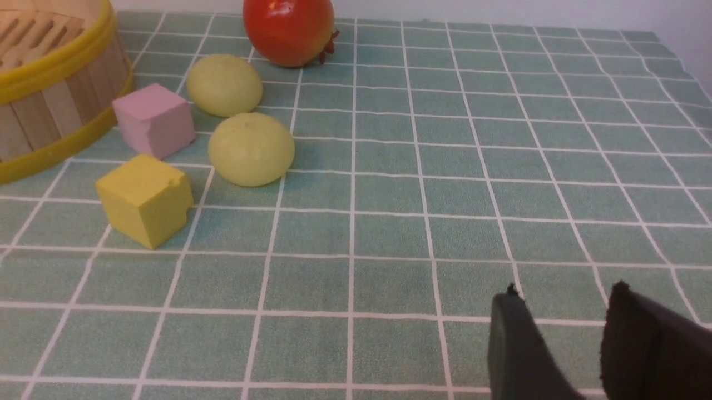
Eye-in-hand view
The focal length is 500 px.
**Question:** Camera-to-spot at pixel (544, 77) range? [millimeters]
**Answer:** 484

**Question:** What is the Euclidean distance between the spot at pixel (231, 299) and the spot at pixel (240, 280)? [millimeters]
**Answer:** 14

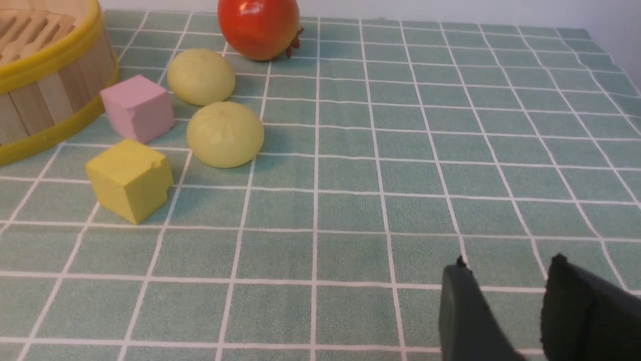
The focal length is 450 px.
**Question:** Camera-to-spot at pixel (474, 62) range? [millimeters]
**Answer:** 498

**Question:** What is the Euclidean distance between the spot at pixel (131, 295) and the spot at pixel (557, 73)? [millimeters]
**Answer:** 461

